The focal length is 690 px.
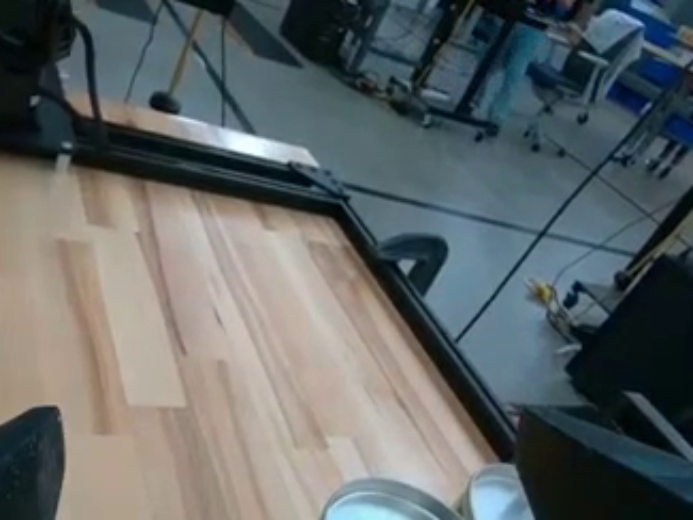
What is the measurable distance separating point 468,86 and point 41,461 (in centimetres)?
513.8

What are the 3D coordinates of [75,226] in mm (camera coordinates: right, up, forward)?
(-224, 28, 549)

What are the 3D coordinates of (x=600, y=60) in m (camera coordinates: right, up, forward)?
(1.722, 1.369, 5.234)

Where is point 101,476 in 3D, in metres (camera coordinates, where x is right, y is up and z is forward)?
(-0.134, -0.118, 0.356)

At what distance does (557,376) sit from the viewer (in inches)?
108.21

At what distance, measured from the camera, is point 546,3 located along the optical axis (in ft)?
15.359

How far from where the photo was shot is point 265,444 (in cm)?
44.0

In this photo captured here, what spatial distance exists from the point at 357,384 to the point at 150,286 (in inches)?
7.08

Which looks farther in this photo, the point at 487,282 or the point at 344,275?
the point at 487,282

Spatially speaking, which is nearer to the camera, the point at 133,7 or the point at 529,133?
the point at 133,7

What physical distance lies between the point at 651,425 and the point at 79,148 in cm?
52.4

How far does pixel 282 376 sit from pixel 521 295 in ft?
9.362

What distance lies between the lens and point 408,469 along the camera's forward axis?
1.602 feet

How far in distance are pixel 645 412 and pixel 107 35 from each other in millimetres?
3552

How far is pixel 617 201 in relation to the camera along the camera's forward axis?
16.001 feet

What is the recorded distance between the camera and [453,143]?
4.802 metres

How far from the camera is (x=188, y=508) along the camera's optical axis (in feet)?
1.205

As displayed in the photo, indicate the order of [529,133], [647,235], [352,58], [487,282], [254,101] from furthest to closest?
[529,133] > [352,58] > [647,235] > [254,101] > [487,282]

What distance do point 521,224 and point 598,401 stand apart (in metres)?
1.510

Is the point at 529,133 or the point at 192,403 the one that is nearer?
the point at 192,403

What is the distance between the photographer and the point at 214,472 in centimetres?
39.9

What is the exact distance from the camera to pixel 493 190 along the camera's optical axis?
4.282 meters

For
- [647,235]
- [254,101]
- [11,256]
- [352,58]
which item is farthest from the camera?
[352,58]
